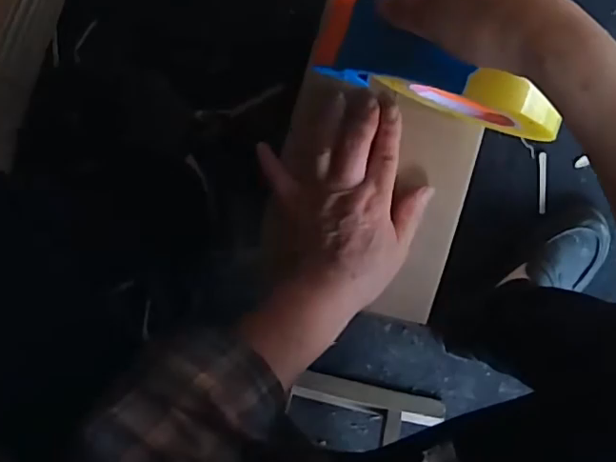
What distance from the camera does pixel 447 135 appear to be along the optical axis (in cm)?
43.4

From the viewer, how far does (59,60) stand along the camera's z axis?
689mm

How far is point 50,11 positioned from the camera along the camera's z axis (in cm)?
63.4

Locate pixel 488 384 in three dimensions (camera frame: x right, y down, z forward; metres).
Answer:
(0.226, 0.203, 0.716)

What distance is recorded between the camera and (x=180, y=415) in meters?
0.335

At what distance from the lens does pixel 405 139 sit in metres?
0.441

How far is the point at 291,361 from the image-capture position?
1.290 ft

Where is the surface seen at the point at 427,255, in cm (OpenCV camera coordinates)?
(9.2, 2.0, 45.5)

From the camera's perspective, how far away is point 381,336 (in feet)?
2.344

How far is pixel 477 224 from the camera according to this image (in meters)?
0.680

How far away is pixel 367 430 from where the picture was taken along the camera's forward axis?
72.8 centimetres
